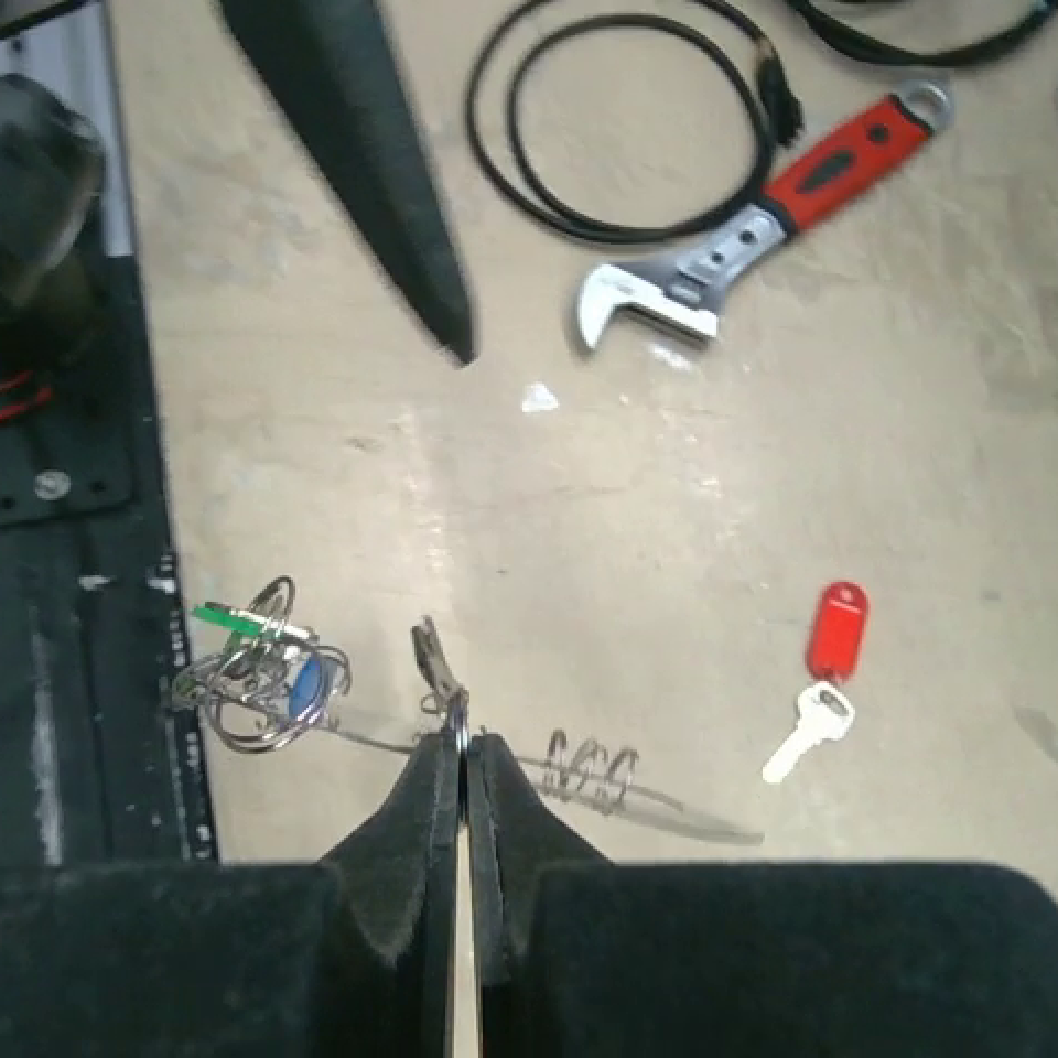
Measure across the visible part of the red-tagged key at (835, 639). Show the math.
Real size ~ 4.8 cm
Endpoints: (827, 679), (848, 582)
Size in the image = sqrt((848 - 827)**2 + (679 - 582)**2) = 99 px
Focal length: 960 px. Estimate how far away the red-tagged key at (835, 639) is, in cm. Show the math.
Distance = focal length * real size / size in the image = 960 * 4.8 / 99 = 46.5 cm
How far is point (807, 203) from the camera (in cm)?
49.0
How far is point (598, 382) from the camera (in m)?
0.475
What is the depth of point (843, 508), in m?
0.463
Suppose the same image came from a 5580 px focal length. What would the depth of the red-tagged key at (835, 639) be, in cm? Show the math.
Distance = focal length * real size / size in the image = 5580 * 4.8 / 99 = 270.5 cm
